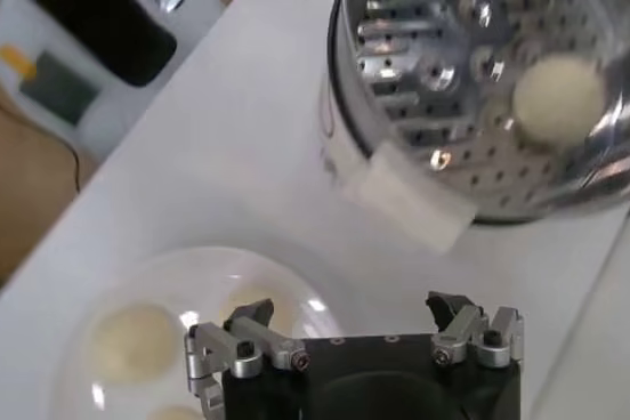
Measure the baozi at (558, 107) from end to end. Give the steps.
Actual size ≈ 8.1 cm
Edges: (558, 54), (558, 147)
Apparent size = 147 − 54 = 93 px
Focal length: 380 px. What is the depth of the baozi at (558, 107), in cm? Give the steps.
Depth = focal length × actual size / apparent size = 380 × 8.1 / 93 = 33.1 cm
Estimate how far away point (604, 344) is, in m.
0.48
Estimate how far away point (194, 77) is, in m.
0.45
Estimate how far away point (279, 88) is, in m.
0.47
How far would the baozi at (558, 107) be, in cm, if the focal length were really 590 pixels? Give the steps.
Depth = focal length × actual size / apparent size = 590 × 8.1 / 93 = 51.4 cm
